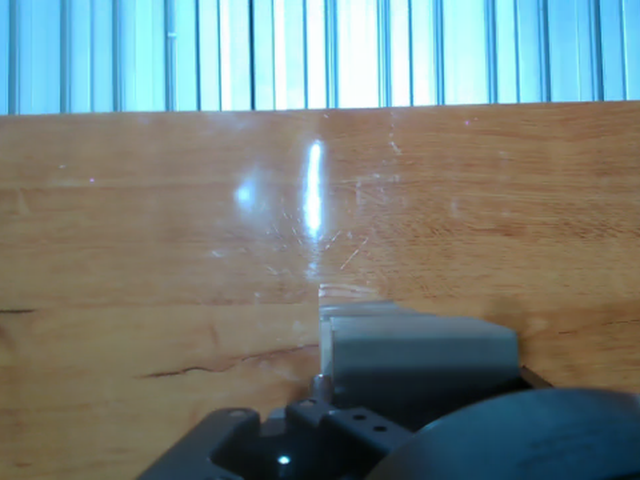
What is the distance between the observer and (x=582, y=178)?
510mm

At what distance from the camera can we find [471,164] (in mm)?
511

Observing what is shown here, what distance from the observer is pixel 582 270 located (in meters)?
0.507

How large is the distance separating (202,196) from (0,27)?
0.748ft

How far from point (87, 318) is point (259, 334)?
0.145 m

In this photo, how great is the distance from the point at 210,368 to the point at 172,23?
297 millimetres

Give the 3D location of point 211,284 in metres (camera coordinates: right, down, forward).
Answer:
(-0.092, 0.038, 0.508)

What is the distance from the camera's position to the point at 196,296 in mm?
507

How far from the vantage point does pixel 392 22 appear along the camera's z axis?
52.0cm

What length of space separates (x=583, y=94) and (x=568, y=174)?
70mm

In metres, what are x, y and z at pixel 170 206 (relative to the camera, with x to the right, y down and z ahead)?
(-0.127, -0.029, 0.511)

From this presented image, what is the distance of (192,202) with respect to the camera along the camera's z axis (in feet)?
1.677

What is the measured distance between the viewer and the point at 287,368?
19.86 inches

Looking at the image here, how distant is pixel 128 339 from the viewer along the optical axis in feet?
1.660

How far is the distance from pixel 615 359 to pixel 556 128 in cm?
19.8

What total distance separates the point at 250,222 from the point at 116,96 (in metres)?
0.158

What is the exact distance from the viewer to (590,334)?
1.654 feet

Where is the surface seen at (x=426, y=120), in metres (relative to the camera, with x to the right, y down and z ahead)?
(0.090, -0.101, 0.513)
